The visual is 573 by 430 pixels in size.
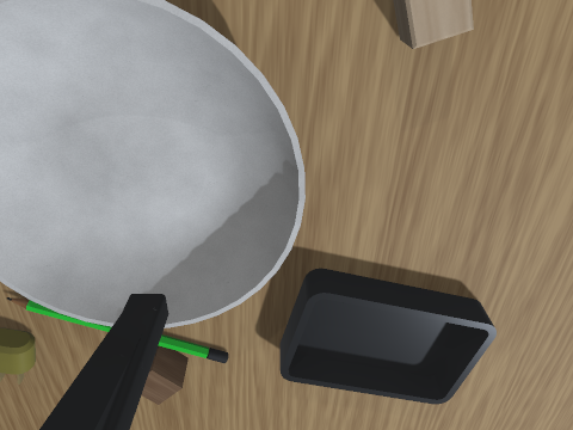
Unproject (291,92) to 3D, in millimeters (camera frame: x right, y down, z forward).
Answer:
(3, -61, 219)

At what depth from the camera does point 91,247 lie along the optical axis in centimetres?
25.4

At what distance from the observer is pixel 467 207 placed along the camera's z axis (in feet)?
0.842

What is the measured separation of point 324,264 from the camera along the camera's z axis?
0.276 meters

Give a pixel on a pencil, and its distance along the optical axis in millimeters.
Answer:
(164, 343), 298 millimeters

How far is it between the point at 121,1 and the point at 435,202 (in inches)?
7.39

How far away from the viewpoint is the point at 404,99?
0.223m

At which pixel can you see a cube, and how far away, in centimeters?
(165, 375), 29.1 centimeters

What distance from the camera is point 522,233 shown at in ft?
0.877

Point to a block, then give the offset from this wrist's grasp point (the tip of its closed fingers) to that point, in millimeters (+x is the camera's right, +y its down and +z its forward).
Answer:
[431,20], offset (39, -100, 78)

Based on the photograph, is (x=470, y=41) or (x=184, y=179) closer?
(x=470, y=41)

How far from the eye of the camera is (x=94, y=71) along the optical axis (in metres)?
0.207

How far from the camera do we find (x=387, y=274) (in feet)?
0.922

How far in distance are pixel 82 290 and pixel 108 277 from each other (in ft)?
0.049

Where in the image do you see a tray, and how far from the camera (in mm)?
(382,337), 307 mm

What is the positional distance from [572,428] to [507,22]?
0.347m

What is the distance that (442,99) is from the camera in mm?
223

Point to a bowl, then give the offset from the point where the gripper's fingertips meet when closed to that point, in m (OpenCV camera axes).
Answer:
(108, 155), offset (-0.113, -0.051, 0.128)

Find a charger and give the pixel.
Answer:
[8,352]

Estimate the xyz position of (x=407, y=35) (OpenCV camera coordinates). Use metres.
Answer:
(0.052, -0.077, 0.189)

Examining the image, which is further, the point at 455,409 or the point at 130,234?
the point at 455,409

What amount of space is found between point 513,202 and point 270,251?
14.5cm

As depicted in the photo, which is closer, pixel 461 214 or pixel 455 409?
pixel 461 214
